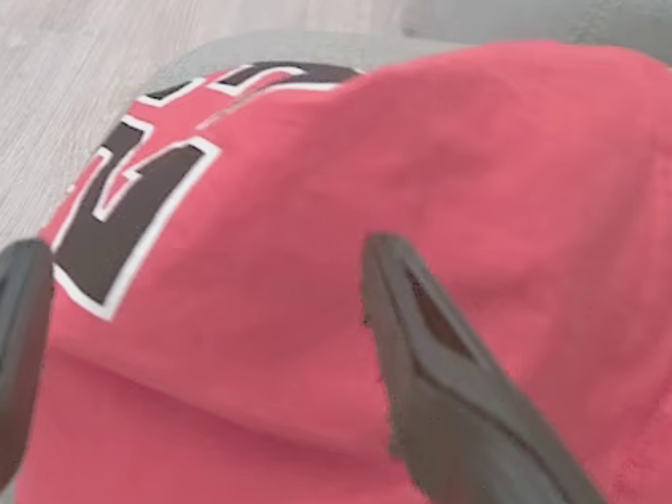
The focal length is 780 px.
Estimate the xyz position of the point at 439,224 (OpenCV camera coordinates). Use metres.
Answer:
(0.021, -0.006, 0.169)

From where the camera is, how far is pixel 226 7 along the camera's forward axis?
3.397 ft

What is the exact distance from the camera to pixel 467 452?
0.081m

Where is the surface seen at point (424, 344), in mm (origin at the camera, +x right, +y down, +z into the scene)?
(9, 10, 89)

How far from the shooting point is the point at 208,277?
155 millimetres

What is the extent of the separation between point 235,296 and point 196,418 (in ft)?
0.102

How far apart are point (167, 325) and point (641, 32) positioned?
1.633 feet

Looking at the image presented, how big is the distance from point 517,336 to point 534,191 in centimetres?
3.1

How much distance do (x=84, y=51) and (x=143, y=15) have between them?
10.9cm

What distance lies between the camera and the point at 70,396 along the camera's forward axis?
17.4 centimetres

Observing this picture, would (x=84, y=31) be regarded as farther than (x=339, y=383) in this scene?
Yes

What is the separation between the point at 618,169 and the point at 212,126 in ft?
0.326

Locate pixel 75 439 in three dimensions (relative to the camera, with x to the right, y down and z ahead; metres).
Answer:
(-0.059, 0.042, 0.175)

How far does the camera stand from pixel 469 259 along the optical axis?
0.171 meters

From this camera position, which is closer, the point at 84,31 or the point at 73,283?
the point at 73,283

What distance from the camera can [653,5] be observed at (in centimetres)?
55.0

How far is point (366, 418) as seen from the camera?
165 millimetres

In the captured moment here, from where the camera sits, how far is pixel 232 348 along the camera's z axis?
0.159m

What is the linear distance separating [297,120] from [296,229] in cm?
2.2

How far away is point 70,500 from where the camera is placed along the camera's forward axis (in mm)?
176
